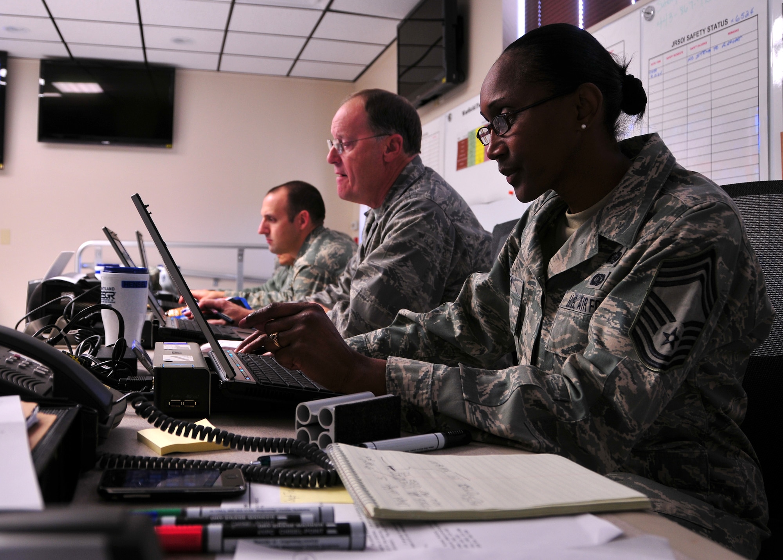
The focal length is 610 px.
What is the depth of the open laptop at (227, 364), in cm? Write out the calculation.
Opposite edges: (132, 195), (328, 397)
True size across the view ~ 34.9 cm
Size in the image = sqrt((328 - 132)**2 + (397 - 195)**2) = 281 px
Distance = focal length * true size / size in the image = 610 * 34.9 / 281 = 75.8 cm
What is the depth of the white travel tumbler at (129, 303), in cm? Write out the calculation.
Opposite edges: (132, 267), (129, 347)
True size across the view ~ 14.9 cm
Size in the image = sqrt((132 - 129)**2 + (347 - 267)**2) = 80 px
Distance = focal length * true size / size in the image = 610 * 14.9 / 80 = 113.6 cm
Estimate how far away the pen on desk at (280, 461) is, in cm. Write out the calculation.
Opposite edges: (251, 462), (309, 462)
True size across the view ~ 5.3 cm
Size in the image = 309 - 251 = 58 px
Distance = focal length * true size / size in the image = 610 * 5.3 / 58 = 55.7 cm
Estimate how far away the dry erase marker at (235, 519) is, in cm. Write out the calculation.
Opposite edges: (153, 519), (318, 517)
True size across the view ~ 10.3 cm
Size in the image = sqrt((318 - 153)**2 + (519 - 517)**2) = 165 px
Distance = focal length * true size / size in the image = 610 * 10.3 / 165 = 38.1 cm
